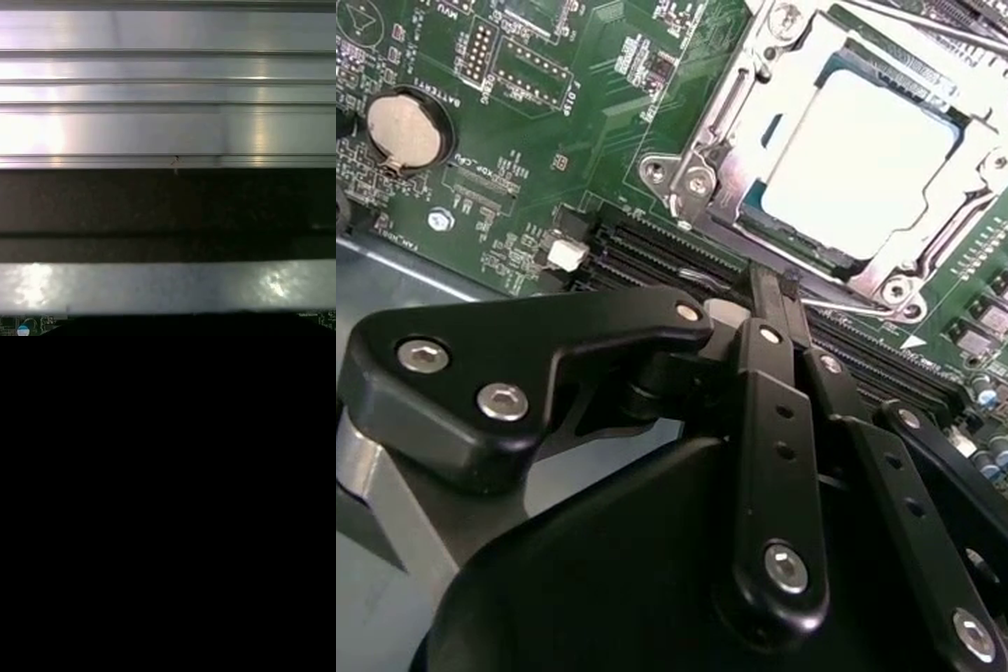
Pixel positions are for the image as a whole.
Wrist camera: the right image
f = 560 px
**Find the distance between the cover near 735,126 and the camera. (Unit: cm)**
It's 14.8 cm away.

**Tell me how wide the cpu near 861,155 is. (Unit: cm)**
Just about 4.3 cm.

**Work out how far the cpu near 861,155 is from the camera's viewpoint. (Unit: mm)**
About 148 mm from the camera.

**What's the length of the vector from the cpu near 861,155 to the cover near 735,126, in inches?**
My estimate is 1.4 in.

